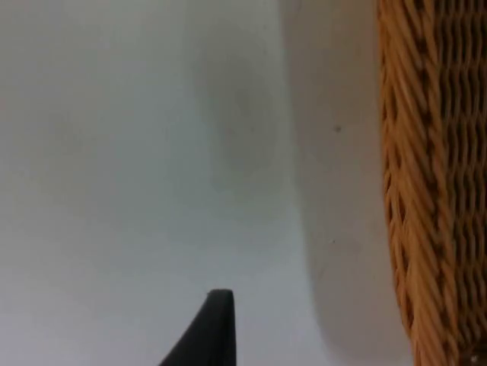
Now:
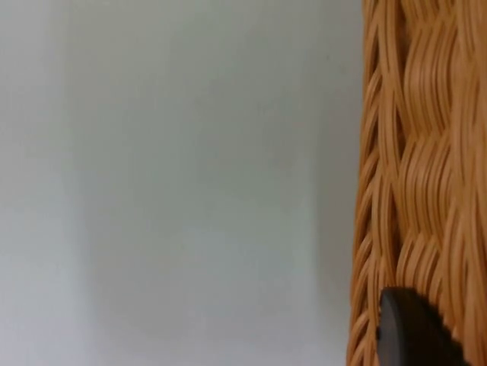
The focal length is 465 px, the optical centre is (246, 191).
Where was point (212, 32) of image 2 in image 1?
[213, 251]
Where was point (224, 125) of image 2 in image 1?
[246, 336]
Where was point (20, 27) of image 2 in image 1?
[31, 316]
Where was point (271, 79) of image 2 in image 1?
[285, 274]
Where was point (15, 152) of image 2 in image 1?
out of view
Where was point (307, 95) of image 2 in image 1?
[328, 276]
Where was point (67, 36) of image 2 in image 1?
[75, 309]
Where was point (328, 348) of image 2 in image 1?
out of view
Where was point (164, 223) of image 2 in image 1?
out of view
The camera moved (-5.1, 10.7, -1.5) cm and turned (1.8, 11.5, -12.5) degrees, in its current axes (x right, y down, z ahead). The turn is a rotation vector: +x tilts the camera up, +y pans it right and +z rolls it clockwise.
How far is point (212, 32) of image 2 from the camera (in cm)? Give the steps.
In image 1: (213, 251)
Lens distortion: small
Without the rotation = (213, 251) rotated by (-1.8, -11.5, 12.5) degrees = (102, 249)
Shift in y = 249 − 32 = 217 px
Pixels from centre = 249 − 191 = 58 px
Depth = (focal length × move down − pixels from centre × move ahead) / shift = (465 × 10.7 − 58 × (-1.5)) / 217 = (4975.5 − (-87)) / 217 = 5062.5 / 217 = 23.3 cm
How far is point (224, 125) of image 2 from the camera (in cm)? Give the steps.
In image 1: (246, 336)
Lens distortion: small
Without the rotation = (246, 336) rotated by (-1.8, -11.5, 12.5) degrees = (117, 342)
Shift in y = 342 − 125 = 217 px
Pixels from centre = 342 − 191 = 151 px
Depth = (focal length × move down − pixels from centre × move ahead) / shift = (465 × 10.7 − 151 × (-1.5)) / 217 = (4975.5 − (-226.5)) / 217 = 5202 / 217 = 24.0 cm
